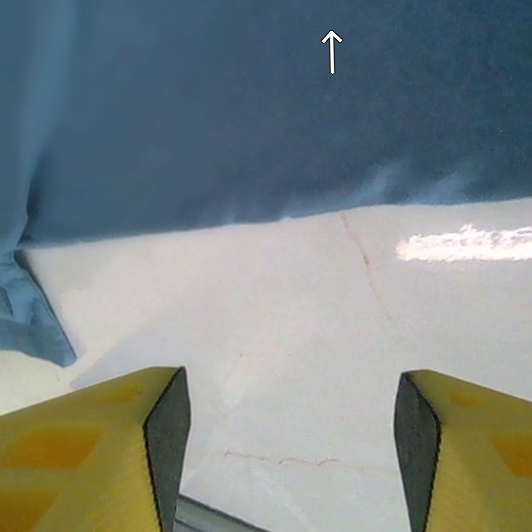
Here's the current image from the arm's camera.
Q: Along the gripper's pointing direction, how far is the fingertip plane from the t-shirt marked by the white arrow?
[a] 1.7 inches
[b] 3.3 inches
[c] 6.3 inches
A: b
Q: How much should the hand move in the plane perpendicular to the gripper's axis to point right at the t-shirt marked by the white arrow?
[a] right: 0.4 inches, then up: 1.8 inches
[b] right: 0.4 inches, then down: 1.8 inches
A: a
